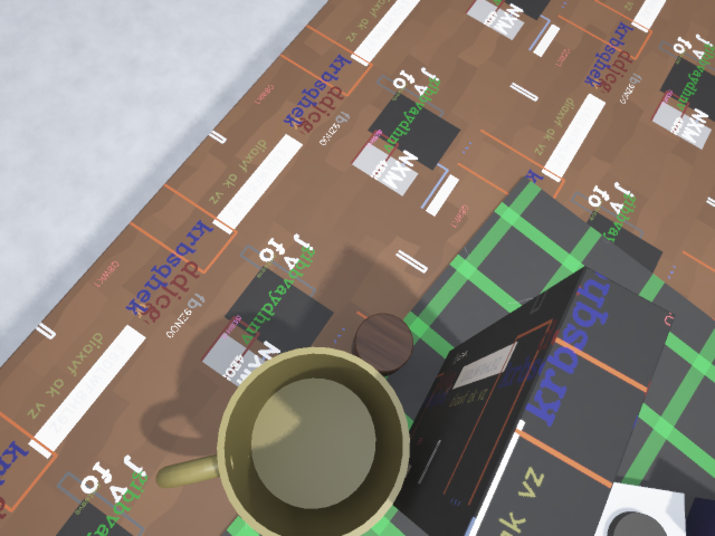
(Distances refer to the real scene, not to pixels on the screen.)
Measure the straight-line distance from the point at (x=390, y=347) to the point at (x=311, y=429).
7 centimeters
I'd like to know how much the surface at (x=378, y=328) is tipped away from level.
0 deg
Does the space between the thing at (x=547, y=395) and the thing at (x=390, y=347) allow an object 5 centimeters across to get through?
Nope
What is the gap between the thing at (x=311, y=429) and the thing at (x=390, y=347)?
1 centimeter
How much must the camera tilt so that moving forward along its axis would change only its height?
18 deg
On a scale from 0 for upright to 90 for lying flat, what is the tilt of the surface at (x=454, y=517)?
0 deg
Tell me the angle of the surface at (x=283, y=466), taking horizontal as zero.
0 deg
